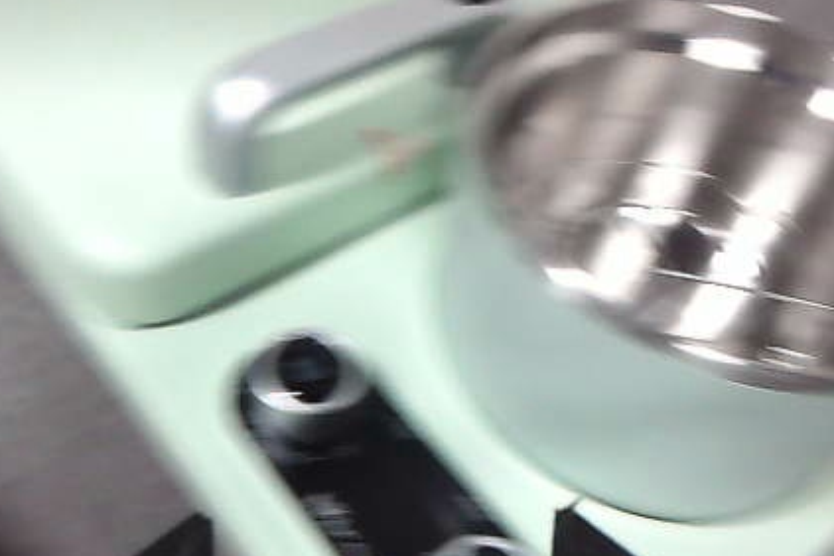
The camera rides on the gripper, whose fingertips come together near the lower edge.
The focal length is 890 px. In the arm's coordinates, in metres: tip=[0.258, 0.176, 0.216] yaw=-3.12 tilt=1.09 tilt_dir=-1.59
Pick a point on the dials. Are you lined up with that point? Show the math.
Dials: pixel (397, 529)
Going straight down, the gripper lands: below the image
Offset right in the image ~ 0.018 m
Offset up in the image ~ 0.073 m
Image right, in the arm's axes = (cos(yaw), sin(yaw)) = (cos(-3.12), sin(-3.12)) = (-1.000, -0.022)
Image up, in the arm's axes = (-sin(yaw), cos(yaw)) = (0.022, -1.000)
Move = offset right * image right + offset up * image up = 0.018 * (-1.000, -0.022) + 0.073 * (0.022, -1.000) = (-0.016, -0.073) m
Goal = tip + move = (0.258, 0.176) + (-0.016, -0.073) = (0.242, 0.103) m
Distance to move = sqrt((-0.016)**2 + (-0.073)**2) = 0.075 m
Lined up (within 0.02 m)? 0.075 >= 0.02, so no
